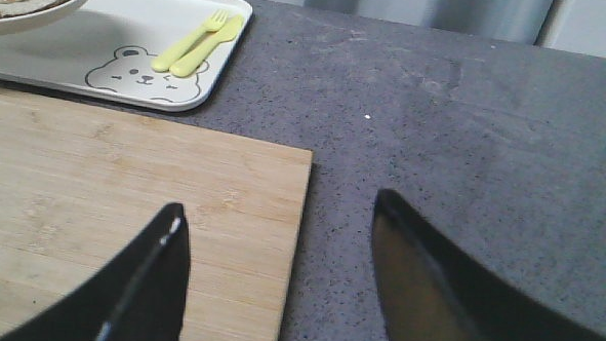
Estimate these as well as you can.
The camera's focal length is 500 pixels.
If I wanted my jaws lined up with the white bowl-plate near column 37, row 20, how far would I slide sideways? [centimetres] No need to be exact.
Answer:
left: 20 centimetres
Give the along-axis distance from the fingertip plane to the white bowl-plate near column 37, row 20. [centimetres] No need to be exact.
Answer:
approximately 32 centimetres
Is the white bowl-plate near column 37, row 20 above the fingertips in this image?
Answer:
yes
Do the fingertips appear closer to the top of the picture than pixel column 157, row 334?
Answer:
yes
